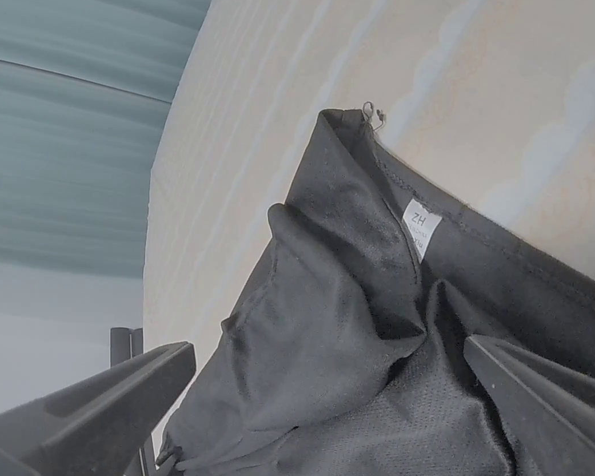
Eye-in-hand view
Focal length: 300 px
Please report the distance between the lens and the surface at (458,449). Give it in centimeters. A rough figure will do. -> 9cm
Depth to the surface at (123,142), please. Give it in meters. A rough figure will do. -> 1.52m
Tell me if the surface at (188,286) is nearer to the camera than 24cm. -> No
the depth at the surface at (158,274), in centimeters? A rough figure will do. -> 76cm
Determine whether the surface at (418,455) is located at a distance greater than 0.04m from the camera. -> Yes
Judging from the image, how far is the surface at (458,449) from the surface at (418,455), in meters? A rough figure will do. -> 0.02m
